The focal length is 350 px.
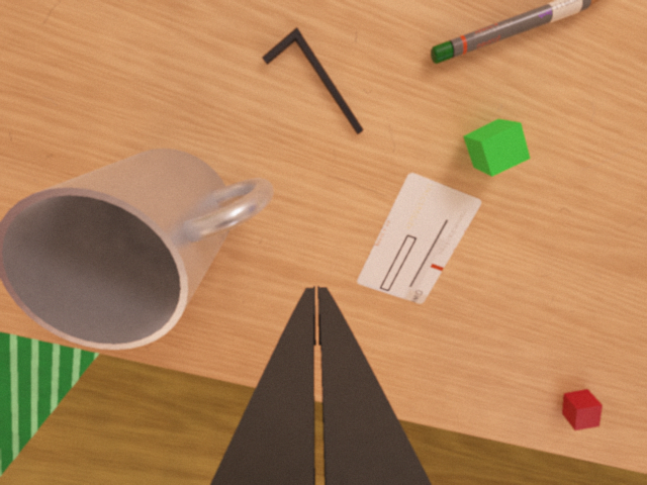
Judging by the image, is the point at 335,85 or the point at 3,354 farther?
the point at 3,354

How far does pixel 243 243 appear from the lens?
237 mm

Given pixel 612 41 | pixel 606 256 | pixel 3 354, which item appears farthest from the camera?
pixel 3 354

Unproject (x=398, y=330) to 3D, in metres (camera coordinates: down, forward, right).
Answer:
(0.069, 0.271, 0.058)

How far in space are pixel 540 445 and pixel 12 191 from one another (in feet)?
1.543

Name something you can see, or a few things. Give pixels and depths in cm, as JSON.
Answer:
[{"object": "mug", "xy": [115, 256], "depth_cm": 20.8}, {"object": "card", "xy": [418, 238], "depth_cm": 23.9}, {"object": "hex key", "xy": [318, 71], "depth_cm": 19.2}, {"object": "pen", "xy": [507, 28], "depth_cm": 18.2}, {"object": "block", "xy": [497, 147], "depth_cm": 19.1}]

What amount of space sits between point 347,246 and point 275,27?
136 millimetres

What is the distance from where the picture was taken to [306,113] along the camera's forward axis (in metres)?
0.205

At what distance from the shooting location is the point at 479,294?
26.0 cm

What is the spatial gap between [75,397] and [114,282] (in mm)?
552

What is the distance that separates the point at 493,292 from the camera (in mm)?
259

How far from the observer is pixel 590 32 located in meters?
0.192

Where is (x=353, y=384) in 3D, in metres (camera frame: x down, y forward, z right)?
(0.038, 0.093, 0.008)

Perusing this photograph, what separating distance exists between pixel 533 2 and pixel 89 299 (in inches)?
10.91

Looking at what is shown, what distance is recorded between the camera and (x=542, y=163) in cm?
22.1

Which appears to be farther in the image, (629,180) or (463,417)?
(463,417)

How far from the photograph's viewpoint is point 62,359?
40.88 inches

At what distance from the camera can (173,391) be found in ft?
2.158
